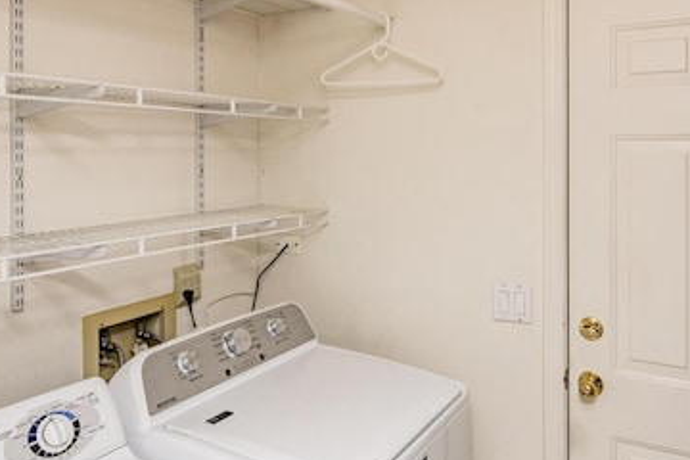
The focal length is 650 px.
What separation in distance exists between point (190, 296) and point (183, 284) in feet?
0.17

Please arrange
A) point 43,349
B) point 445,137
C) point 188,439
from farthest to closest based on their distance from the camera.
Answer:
1. point 445,137
2. point 43,349
3. point 188,439

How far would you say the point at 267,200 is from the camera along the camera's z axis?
93.2 inches

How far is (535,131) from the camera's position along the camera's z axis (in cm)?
184

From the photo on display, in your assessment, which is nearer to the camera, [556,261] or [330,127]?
[556,261]

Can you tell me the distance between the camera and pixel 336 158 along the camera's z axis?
7.23 ft

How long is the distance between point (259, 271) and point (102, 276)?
2.22 ft

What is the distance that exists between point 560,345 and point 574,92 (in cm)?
71

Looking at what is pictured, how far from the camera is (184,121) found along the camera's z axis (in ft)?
6.87

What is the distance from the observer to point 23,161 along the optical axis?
163 cm

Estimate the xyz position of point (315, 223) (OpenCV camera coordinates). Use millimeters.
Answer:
(-100, -20, 2255)

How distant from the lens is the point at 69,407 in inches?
54.9

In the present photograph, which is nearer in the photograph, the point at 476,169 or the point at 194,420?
the point at 194,420

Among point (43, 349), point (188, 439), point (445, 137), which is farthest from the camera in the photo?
point (445, 137)

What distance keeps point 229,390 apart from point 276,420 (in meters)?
0.23

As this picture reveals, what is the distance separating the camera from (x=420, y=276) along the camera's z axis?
2053 mm

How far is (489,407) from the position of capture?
1932mm

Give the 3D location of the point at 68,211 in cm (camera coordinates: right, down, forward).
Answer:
(-72, -4, 173)

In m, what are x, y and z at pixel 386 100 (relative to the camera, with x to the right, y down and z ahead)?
(0.13, -0.41, 2.10)

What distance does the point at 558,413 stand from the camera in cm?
182

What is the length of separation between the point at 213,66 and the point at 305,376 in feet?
3.53

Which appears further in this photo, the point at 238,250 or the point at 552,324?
the point at 238,250

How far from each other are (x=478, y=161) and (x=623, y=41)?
0.50m
